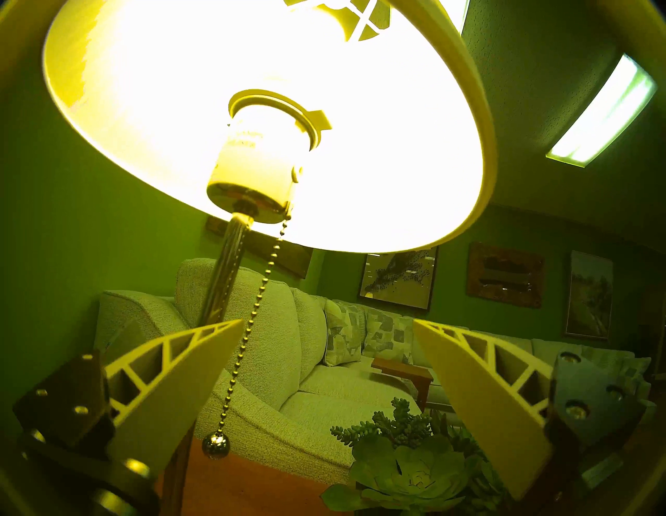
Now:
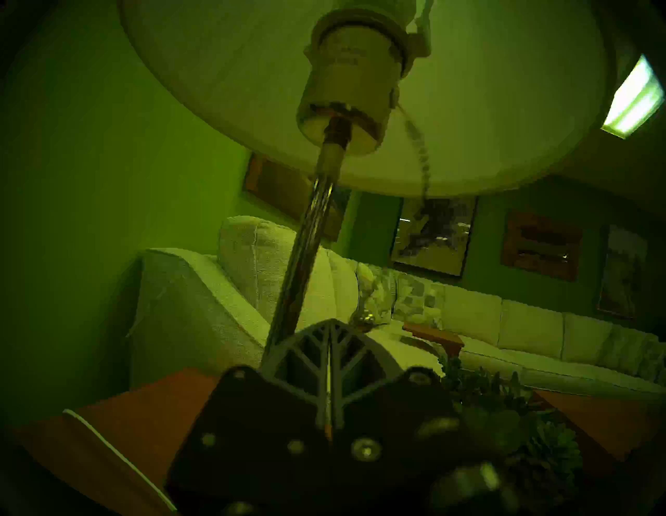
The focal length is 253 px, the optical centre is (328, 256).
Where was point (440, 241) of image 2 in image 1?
[408, 275]
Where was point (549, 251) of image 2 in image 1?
[512, 280]
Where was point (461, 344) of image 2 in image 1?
[430, 379]
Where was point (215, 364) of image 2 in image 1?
hidden
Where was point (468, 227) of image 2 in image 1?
[434, 260]
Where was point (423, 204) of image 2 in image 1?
hidden
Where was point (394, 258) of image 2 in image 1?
[362, 293]
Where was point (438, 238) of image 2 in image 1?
[407, 272]
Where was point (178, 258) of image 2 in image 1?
[131, 300]
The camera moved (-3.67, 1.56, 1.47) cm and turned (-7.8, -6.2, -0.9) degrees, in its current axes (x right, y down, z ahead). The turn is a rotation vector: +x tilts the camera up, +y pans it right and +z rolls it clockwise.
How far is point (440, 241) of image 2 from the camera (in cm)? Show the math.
Match in image 1: (408, 275)
Lens distortion: small
Without the rotation = (408, 275) rotated by (7.8, 6.2, 0.9) degrees = (439, 242)
Disparity in x = 439 − 440 = -1 px, too small to triangulate
Estimated depth ≈ 270.1 cm
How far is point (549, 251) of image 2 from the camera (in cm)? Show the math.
Match in image 1: (512, 280)
Lens distortion: too large to triangulate
Estimated depth ≈ 240.0 cm
